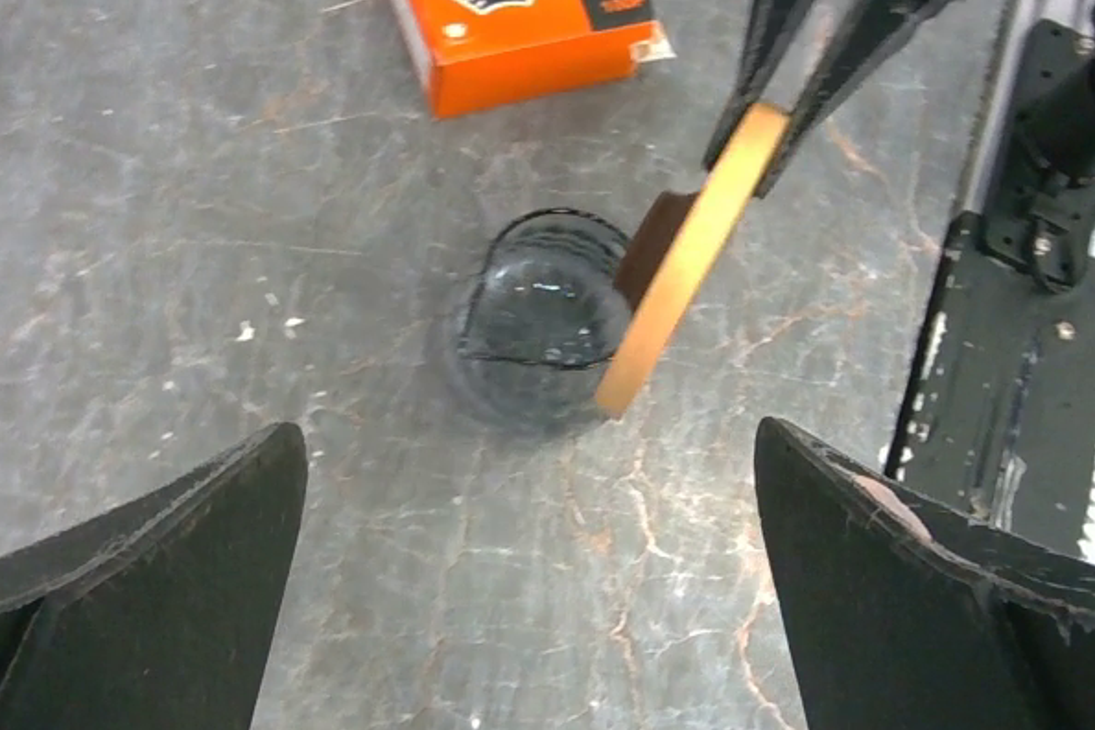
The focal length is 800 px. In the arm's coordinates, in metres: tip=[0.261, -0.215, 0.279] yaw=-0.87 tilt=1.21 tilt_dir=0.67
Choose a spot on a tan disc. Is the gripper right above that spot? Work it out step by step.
Tan disc: pixel (705, 233)
Spot straight below the gripper: (476, 549)
Offset right in the image: about 0.054 m
Offset up in the image: about 0.069 m
Image right, in the arm's axes = (cos(yaw), sin(yaw)) = (cos(-0.87), sin(-0.87)) = (0.645, -0.764)
Image up, in the arm's axes = (-sin(yaw), cos(yaw)) = (0.764, 0.645)
Move = offset right * image right + offset up * image up = 0.054 * (0.645, -0.764) + 0.069 * (0.764, 0.645) = (0.088, 0.003) m
Target = tip + move = (0.261, -0.215) + (0.088, 0.003) = (0.349, -0.212) m
Distance to move = sqrt(0.088^2 + 0.003^2) = 0.088 m
Lined up (within 0.02 m)? 0.088 >= 0.02, so no
